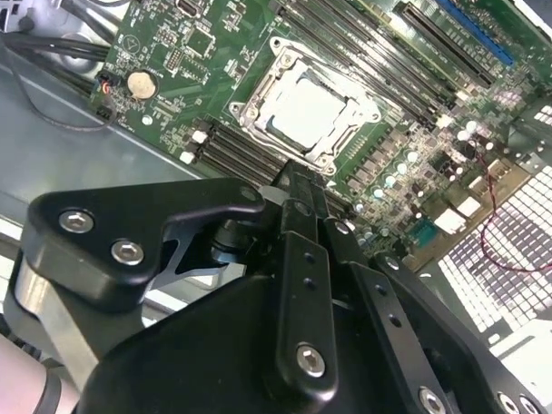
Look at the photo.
Check which of the spot at (290, 101) and the spot at (167, 251) is farther from the camera.
The spot at (290, 101).
Which is further off, the spot at (48, 279) or the spot at (19, 236)?
The spot at (19, 236).
How far is the spot at (525, 231) from where the picture was taken, in inches?
10 inches.
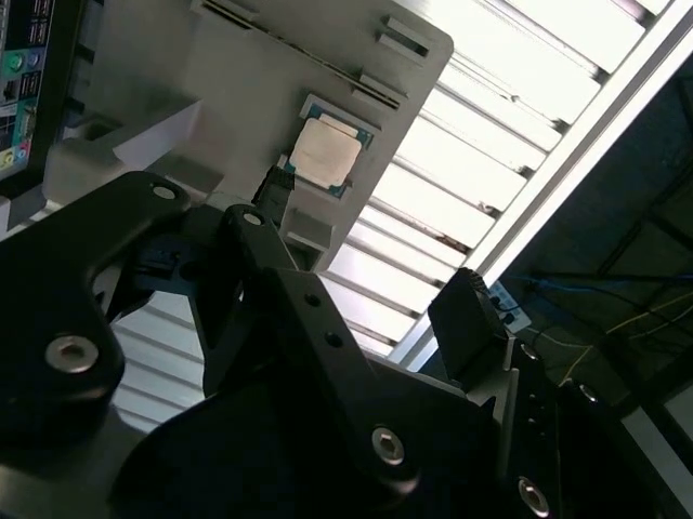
Check which of the spot at (570, 247) and the spot at (279, 122) is farther from the camera.
The spot at (570, 247).
Which is further off, the spot at (232, 114) or the spot at (526, 464)?
The spot at (232, 114).
How far is the spot at (139, 124) from where the picture was taken, in inches?
9 inches.
